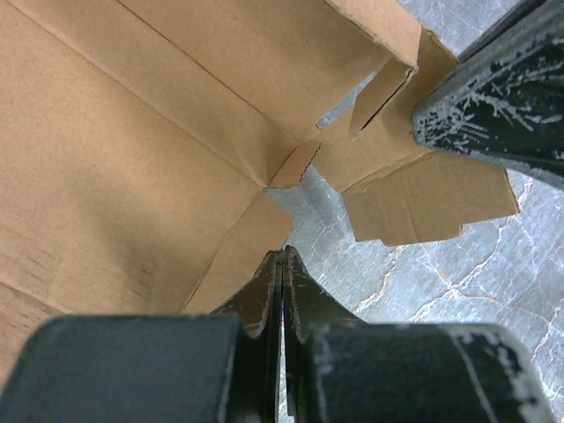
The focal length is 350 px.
The spot at [142, 172] is at a depth of 5 in.
Taking depth into account, the spot at [425, 211] and the spot at [59, 133] are 5 in apart.
From the viewpoint of this photo, the spot at [425, 211] is 5 in away.
The spot at [170, 71] has a depth from the camera of 5 in.
The depth of the spot at [71, 116] is 5 in.
Seen from the camera, of the spot at [59, 133] and the spot at [533, 107] the further one is the spot at [59, 133].
The spot at [111, 114] is at a depth of 5 in.
